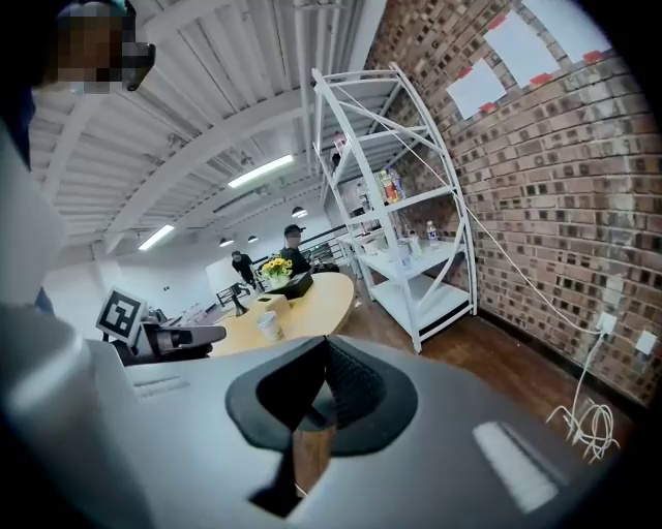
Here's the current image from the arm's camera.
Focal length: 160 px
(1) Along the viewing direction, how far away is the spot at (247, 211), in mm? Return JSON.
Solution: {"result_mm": 4135}
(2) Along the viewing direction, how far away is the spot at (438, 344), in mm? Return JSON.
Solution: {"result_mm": 861}
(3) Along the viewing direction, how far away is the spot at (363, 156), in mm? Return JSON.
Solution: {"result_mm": 676}
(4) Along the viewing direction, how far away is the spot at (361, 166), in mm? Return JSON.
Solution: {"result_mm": 703}
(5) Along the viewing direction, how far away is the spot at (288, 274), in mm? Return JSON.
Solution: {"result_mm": 879}
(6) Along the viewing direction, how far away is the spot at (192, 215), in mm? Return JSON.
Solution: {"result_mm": 3113}
